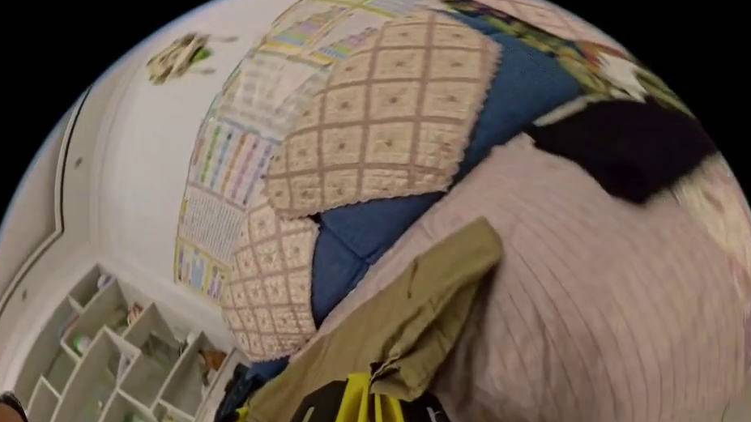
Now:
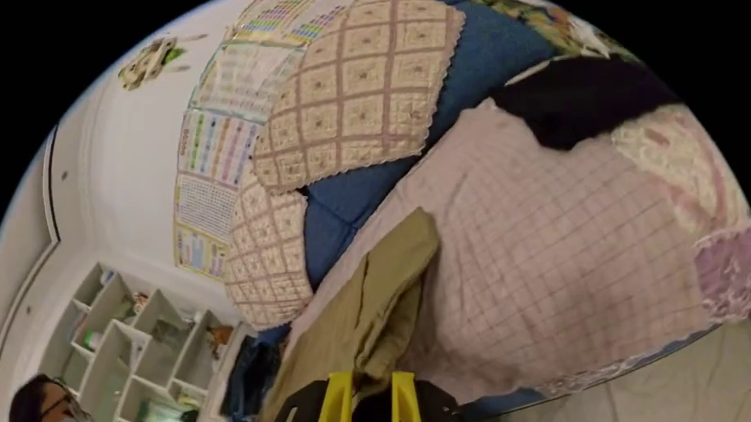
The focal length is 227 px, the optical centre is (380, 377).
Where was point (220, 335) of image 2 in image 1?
[212, 360]
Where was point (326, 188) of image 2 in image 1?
[341, 217]
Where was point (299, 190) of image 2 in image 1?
[311, 217]
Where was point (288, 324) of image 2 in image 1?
[285, 358]
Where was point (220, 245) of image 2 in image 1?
[222, 266]
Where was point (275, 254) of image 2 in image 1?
[279, 283]
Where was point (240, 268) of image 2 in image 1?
[240, 293]
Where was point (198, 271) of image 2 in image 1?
[196, 291]
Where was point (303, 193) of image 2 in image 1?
[315, 221]
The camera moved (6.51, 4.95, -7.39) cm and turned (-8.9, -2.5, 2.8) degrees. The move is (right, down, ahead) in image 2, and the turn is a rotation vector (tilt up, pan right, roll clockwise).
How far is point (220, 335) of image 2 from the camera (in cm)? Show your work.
Match in image 1: (212, 360)
Lens distortion: too large to triangulate
Depth by eye ≈ 191.2 cm
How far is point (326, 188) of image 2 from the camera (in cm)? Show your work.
Match in image 1: (341, 217)
Lens distortion: too large to triangulate
Depth by eye ≈ 68.5 cm
